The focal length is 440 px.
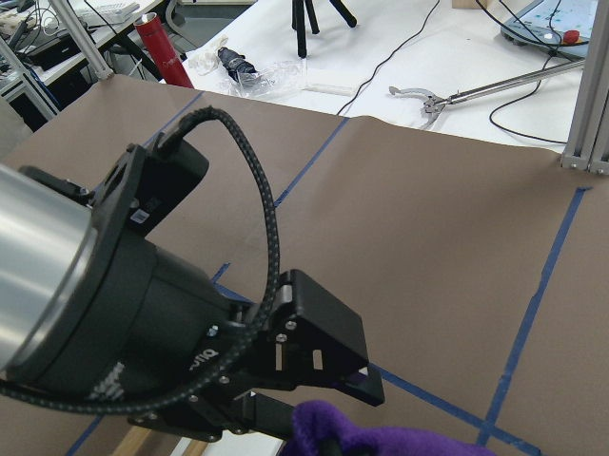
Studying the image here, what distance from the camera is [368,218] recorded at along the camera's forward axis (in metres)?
0.649

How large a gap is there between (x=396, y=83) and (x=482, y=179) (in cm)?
47.9

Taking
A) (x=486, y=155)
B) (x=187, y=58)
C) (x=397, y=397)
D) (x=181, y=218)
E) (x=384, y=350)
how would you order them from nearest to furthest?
(x=397, y=397) → (x=384, y=350) → (x=486, y=155) → (x=181, y=218) → (x=187, y=58)

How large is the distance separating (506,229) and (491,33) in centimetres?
70.0

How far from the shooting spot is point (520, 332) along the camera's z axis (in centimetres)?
48.3

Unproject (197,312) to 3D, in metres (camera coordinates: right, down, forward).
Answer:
(-0.054, 0.043, 0.219)

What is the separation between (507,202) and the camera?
600mm

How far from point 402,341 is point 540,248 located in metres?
0.209

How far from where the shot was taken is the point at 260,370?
0.778ft

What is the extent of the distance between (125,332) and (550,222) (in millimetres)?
540

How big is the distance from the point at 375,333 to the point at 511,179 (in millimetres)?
302

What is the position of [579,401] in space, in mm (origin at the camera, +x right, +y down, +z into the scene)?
(266, 170, 426)

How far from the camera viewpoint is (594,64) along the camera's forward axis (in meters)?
0.483

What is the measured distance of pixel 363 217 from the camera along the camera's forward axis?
2.146ft

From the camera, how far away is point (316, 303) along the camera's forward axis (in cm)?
23.1

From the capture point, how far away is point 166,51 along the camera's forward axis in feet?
3.801

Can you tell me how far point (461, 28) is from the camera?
110.7 centimetres

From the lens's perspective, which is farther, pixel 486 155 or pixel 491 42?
pixel 491 42

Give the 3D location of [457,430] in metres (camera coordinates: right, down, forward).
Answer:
(0.151, 0.204, 0.438)

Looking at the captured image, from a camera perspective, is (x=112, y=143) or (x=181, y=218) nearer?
(x=181, y=218)

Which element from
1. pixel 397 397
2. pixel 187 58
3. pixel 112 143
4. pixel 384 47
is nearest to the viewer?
pixel 397 397

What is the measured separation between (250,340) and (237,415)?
0.082 metres
